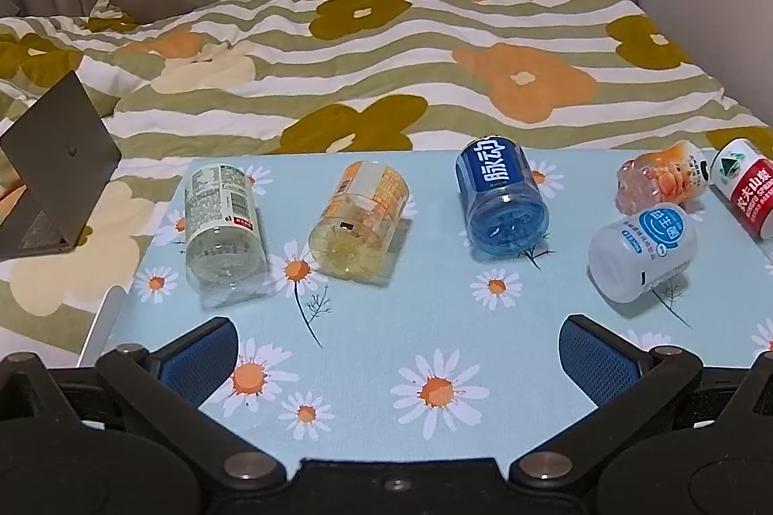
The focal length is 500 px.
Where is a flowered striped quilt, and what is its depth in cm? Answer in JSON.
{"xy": [382, 64], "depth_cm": 97.0}
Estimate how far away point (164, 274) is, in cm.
39.7
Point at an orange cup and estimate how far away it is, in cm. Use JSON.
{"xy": [664, 178], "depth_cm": 38.8}
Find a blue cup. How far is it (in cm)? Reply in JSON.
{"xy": [501, 190], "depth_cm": 37.5}
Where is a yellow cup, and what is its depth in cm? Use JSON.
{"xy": [360, 220], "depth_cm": 36.3}
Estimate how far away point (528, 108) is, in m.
0.882
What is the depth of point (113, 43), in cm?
117.1
